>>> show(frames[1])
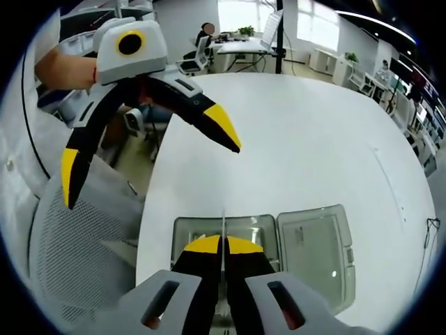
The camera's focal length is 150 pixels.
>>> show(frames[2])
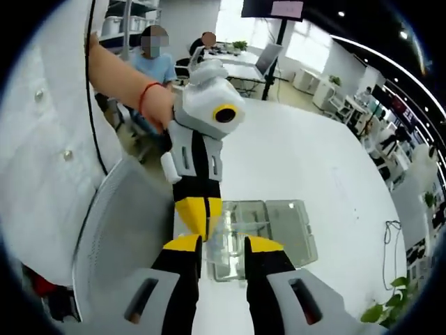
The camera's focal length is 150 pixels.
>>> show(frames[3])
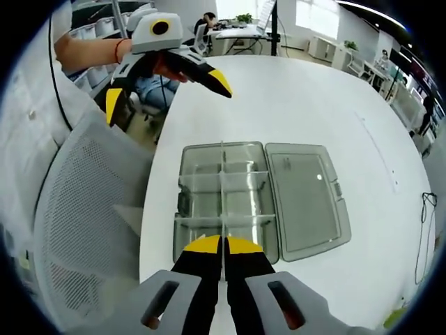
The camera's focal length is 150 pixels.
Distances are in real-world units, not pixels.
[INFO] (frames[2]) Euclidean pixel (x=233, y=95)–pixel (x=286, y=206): 11.2in
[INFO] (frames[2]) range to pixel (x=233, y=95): 5.4in
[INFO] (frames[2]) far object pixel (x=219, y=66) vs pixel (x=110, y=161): pixel (x=110, y=161)
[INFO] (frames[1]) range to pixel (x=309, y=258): 5.4in
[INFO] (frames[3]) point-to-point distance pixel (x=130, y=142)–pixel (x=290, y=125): 12.5in
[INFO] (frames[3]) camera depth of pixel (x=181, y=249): 5.7in
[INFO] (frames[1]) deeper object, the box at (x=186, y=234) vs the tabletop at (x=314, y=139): the tabletop
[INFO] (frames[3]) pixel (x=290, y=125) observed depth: 10.9in
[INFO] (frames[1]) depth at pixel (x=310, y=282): 4.6in
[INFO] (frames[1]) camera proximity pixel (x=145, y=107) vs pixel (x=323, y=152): pixel (x=323, y=152)
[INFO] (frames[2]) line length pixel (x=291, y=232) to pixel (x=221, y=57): 88.5in
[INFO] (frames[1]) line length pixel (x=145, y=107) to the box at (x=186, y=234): 40.2in
